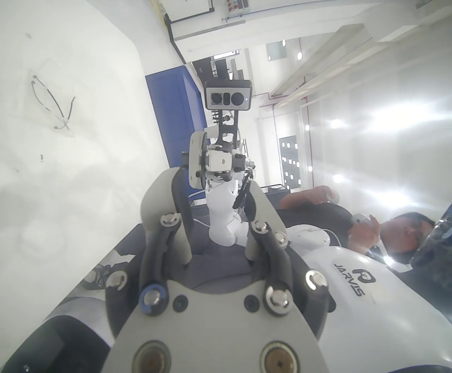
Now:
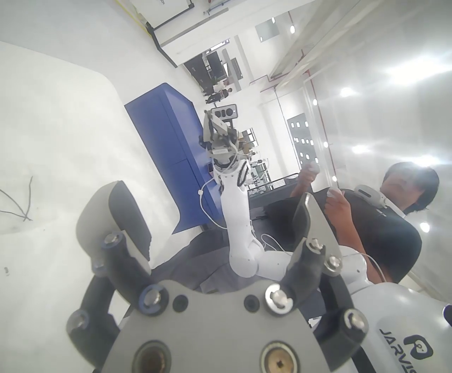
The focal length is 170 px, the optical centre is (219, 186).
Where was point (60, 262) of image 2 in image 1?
[82, 172]
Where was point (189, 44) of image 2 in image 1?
[202, 45]
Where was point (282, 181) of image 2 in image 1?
[265, 189]
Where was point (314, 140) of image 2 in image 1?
[301, 162]
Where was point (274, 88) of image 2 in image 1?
[272, 106]
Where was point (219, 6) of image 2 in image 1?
[238, 16]
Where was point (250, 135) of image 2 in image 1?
[243, 145]
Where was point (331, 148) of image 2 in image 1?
[314, 173]
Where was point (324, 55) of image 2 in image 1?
[323, 86]
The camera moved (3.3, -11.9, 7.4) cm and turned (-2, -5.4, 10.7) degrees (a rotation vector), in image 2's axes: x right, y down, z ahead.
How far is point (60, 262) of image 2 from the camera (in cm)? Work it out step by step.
Match in image 1: (82, 172)
Lens distortion: too large to triangulate
Depth by eye ≈ 26.9 cm
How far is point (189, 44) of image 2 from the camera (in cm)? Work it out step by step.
Match in image 1: (202, 45)
Lens distortion: too large to triangulate
Depth by eye ≈ 390.3 cm
